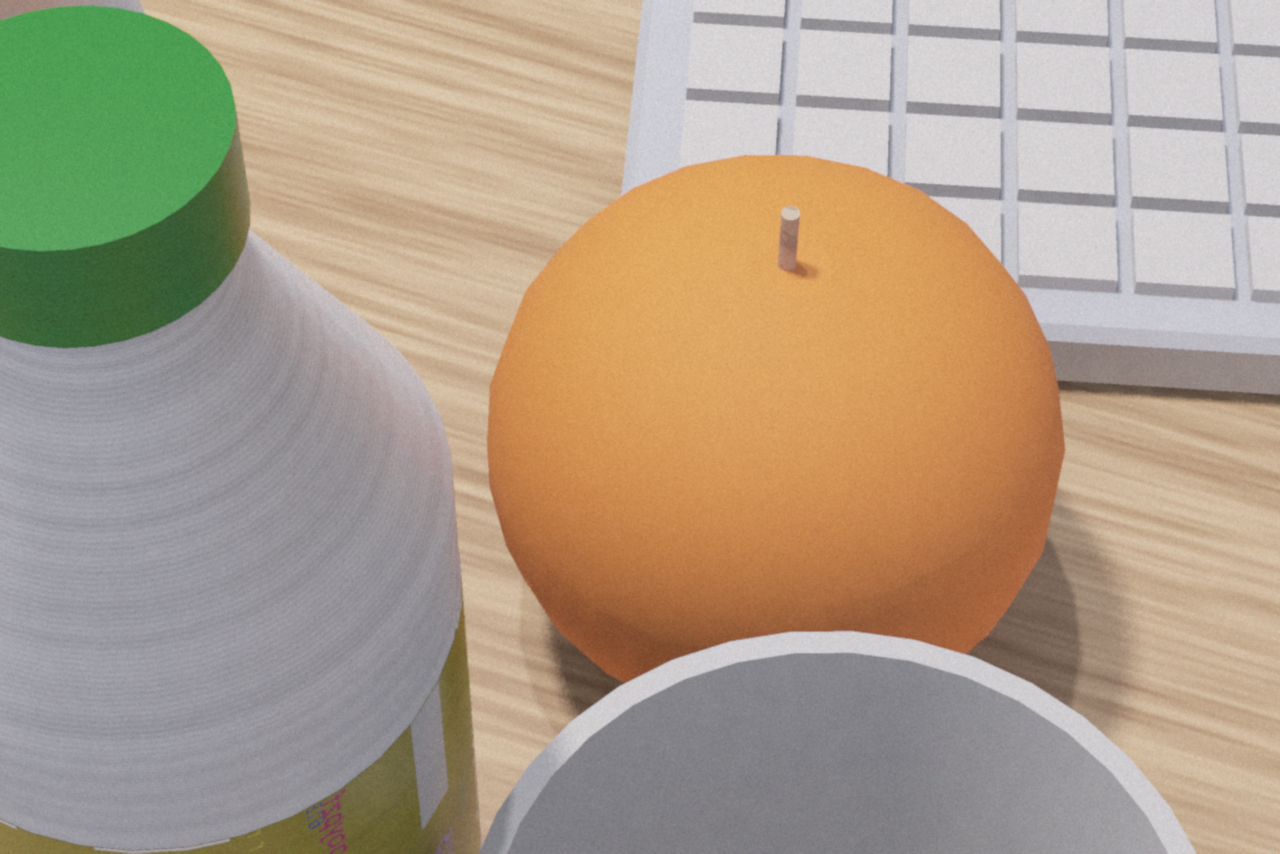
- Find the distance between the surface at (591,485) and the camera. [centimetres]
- Maybe 37.2 centimeters.
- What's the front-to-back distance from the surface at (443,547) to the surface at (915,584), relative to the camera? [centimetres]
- The surface at (915,584) is 8.7 centimeters farther back.
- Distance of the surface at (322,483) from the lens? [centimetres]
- 26.8 centimeters from the camera.
